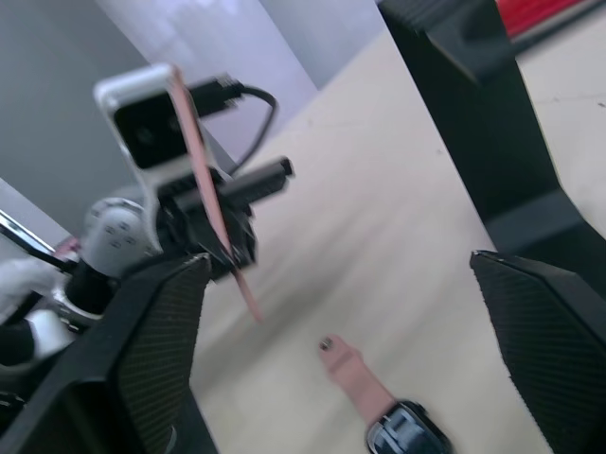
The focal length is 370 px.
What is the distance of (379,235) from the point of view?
333mm

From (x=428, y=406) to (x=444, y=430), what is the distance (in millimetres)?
15

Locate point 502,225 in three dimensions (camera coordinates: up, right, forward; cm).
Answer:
(-0.1, 13.3, 24.7)

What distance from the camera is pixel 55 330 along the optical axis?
32.1cm

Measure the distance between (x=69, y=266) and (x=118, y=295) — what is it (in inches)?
12.05

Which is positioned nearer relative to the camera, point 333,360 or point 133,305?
point 133,305

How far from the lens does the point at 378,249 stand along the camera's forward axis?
0.320 metres

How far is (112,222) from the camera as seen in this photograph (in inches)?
11.51

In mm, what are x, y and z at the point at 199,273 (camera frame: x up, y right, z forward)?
(-13, -27, 95)

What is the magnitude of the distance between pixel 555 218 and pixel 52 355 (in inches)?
15.47

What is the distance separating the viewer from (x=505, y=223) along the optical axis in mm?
246

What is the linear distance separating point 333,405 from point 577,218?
19.0 centimetres

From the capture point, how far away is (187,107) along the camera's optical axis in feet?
0.489

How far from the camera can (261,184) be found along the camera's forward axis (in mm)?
216

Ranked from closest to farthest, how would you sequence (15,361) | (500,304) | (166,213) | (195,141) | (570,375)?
(570,375), (500,304), (195,141), (166,213), (15,361)

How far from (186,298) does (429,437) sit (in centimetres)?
15.7

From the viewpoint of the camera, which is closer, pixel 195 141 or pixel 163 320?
pixel 163 320

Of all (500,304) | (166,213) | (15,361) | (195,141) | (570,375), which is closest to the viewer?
(570,375)

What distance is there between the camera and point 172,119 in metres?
0.202

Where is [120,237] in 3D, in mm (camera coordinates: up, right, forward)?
(-12, -147, 297)

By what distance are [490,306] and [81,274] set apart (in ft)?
1.061

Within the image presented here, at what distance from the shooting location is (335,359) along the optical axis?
0.262 metres

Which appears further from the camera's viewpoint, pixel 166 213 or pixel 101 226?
pixel 101 226
